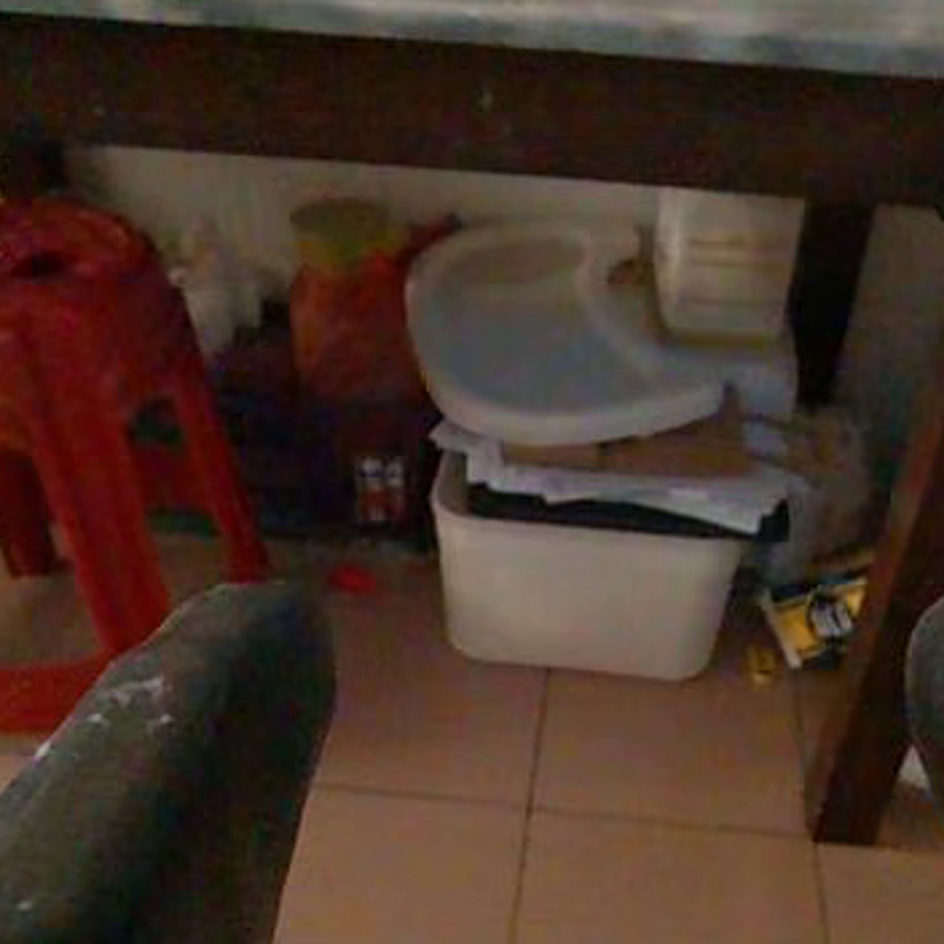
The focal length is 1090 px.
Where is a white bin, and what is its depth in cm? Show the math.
Pixel: (585, 569)
Edge pixels: (440, 566), (719, 623)
Size in the image = sqrt((719 - 440)^2 + (623 - 566)^2) = 285 px
Actual size ≈ 28.0 cm
Depth = focal length * actual size / size in the image = 1090 * 28.0 / 285 = 107.1 cm
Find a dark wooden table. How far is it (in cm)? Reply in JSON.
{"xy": [494, 46], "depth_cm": 57.6}
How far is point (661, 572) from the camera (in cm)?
103.2
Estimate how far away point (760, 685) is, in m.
1.154
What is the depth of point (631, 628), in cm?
109.1
